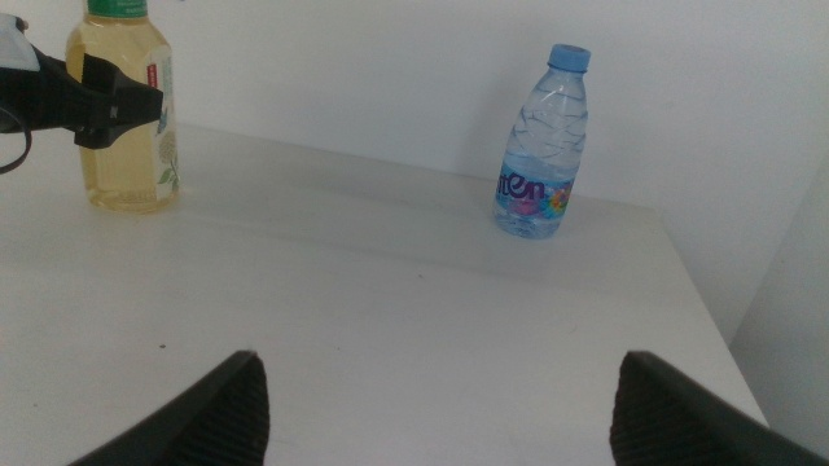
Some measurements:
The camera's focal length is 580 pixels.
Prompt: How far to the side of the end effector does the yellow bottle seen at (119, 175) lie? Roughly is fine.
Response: It comes to 240 millimeters to the left.

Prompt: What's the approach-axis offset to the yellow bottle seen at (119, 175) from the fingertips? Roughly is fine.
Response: I'd say 350 millimeters.

